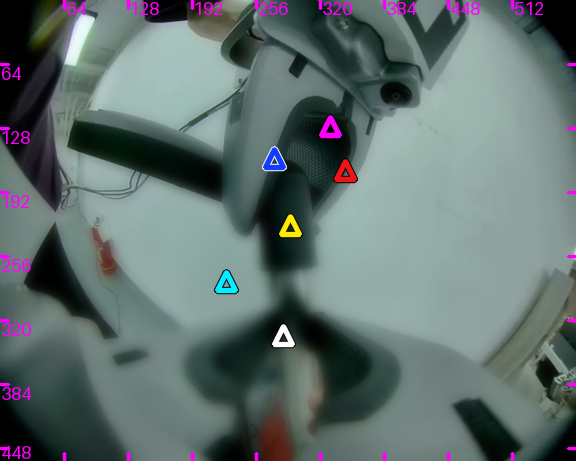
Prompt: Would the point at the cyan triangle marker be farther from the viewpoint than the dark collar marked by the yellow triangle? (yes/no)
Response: Yes

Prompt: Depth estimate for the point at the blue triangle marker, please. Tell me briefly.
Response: Roughly 87 mm from the viewpoint.

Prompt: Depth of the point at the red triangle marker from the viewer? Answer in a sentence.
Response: The point at the red triangle marker sits about 119 mm away.

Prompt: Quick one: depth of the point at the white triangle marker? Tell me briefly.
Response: 71 mm.

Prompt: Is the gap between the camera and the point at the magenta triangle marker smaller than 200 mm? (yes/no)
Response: Yes

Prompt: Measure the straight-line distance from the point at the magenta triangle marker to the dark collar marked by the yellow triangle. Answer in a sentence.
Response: It's about 98 mm.

